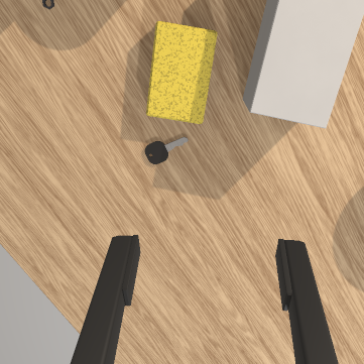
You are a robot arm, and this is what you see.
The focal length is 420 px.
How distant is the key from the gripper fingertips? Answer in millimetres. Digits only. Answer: 329
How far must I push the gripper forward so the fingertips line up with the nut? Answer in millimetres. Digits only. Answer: 326
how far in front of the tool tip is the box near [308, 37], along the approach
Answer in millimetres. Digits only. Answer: 259
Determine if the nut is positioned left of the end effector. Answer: yes
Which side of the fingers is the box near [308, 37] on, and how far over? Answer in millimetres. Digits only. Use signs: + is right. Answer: 79
